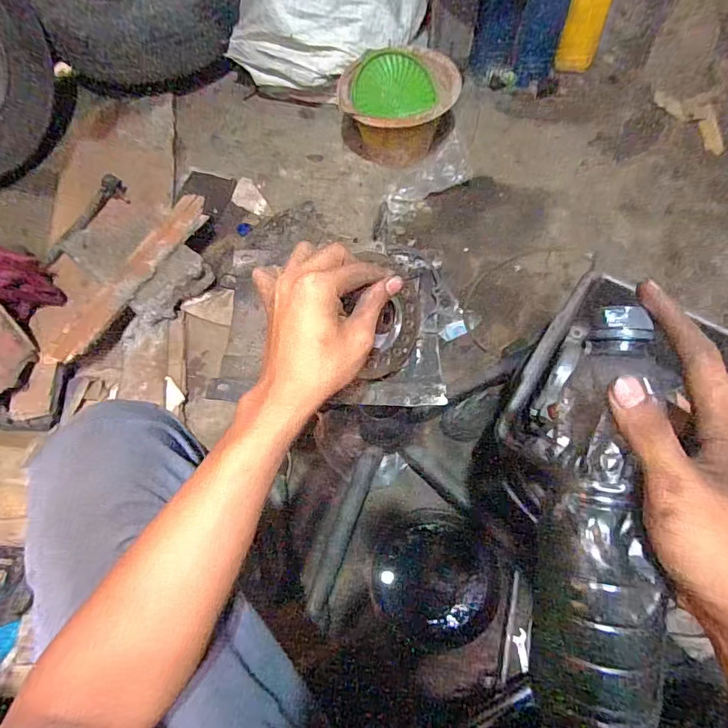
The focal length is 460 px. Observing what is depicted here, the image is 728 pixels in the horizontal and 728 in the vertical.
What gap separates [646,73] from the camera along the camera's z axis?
112.3 cm

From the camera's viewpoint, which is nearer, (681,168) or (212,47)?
(681,168)

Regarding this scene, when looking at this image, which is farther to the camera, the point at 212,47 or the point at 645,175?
the point at 212,47

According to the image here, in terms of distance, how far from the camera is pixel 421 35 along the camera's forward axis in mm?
1114

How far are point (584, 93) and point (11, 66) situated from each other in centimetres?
138.5

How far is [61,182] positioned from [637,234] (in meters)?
1.32

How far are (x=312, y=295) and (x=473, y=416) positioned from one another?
1.866 feet

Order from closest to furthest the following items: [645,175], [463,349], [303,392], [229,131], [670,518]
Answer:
[670,518] < [303,392] < [463,349] < [645,175] < [229,131]

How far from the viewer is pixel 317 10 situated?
975 mm

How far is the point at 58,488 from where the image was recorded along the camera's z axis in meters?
0.33

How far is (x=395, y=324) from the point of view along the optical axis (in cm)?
43.3

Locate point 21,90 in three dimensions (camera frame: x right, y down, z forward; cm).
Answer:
(-83.0, -66.2, 110.6)

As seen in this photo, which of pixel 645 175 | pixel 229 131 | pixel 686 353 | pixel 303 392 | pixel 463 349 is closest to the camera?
pixel 686 353

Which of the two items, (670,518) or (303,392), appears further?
(303,392)

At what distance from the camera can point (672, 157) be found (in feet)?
3.44

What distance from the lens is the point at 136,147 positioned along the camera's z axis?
1146 millimetres

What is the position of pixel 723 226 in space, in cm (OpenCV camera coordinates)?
(75.5, -28.8, 95.9)

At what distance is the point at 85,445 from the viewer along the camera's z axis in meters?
0.34

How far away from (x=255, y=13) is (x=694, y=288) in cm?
111.0

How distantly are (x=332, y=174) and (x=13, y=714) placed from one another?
1.04 m

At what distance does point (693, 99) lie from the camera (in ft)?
3.55

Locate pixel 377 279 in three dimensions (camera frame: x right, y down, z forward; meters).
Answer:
(0.010, -0.064, 0.345)

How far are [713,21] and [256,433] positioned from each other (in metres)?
1.66
